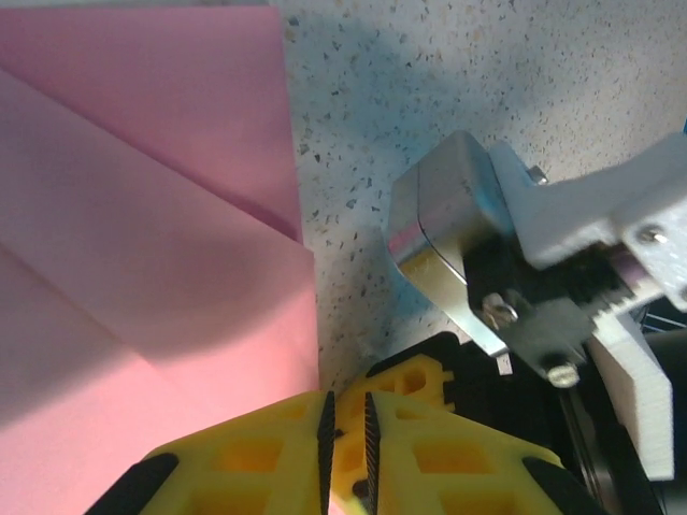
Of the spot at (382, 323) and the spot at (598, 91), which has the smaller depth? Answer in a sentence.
The closer one is the spot at (382, 323).
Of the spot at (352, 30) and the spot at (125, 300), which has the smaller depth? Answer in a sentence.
The closer one is the spot at (125, 300).
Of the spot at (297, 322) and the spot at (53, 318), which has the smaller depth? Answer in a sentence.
The closer one is the spot at (53, 318).
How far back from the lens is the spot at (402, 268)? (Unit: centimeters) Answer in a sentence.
It's roughly 8.7cm from the lens.
